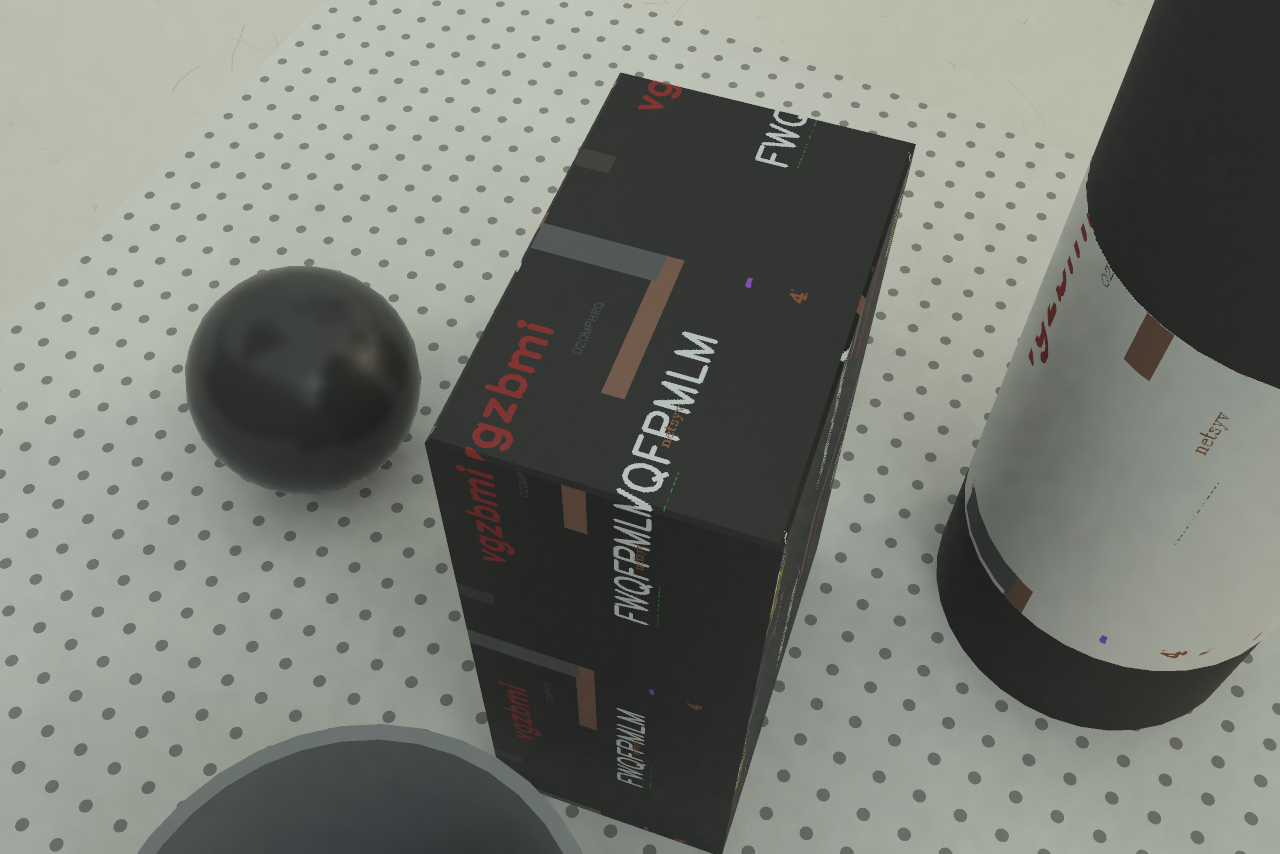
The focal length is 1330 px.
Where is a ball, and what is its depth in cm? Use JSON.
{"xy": [302, 380], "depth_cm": 35.5}
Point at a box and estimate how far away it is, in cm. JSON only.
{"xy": [662, 444], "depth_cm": 21.9}
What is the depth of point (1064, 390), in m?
0.283
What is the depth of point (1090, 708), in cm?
35.5
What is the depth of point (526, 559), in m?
0.242
